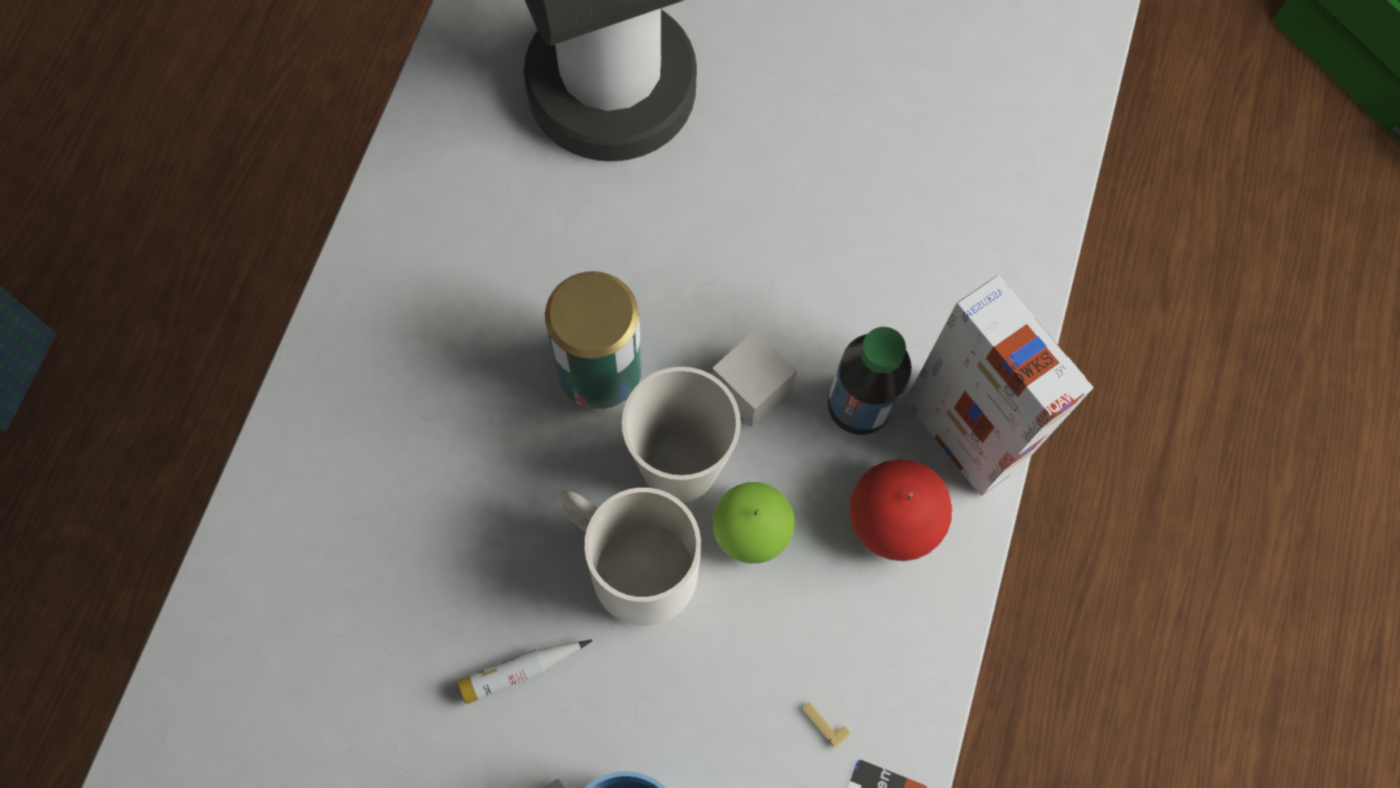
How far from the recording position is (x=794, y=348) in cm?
106.1

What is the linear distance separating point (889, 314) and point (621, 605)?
1.083ft

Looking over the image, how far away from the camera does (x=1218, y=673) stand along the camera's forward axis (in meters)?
1.921

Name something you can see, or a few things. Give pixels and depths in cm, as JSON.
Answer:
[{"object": "bottle", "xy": [869, 381], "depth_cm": 94.6}, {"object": "marker", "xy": [514, 671], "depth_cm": 95.6}]

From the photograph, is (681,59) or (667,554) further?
(681,59)

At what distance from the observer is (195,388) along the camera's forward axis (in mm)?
2024

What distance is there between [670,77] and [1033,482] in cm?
112.1

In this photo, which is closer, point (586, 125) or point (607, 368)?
point (607, 368)

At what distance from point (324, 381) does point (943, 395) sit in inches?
18.71

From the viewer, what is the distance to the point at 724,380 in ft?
3.298

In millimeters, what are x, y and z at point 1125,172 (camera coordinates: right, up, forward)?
(694, 361, 2181)

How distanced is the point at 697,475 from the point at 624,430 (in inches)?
2.34

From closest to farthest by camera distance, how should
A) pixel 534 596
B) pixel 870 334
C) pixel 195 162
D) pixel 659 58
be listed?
1. pixel 870 334
2. pixel 534 596
3. pixel 659 58
4. pixel 195 162

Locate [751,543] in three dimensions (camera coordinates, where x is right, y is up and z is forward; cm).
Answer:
(3.7, -10.7, 95.9)

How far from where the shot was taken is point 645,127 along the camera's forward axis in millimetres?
1082

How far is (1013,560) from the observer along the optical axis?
6.455 feet

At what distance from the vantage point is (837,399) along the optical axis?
100.3 cm

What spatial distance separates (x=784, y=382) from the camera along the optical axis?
3.297 feet
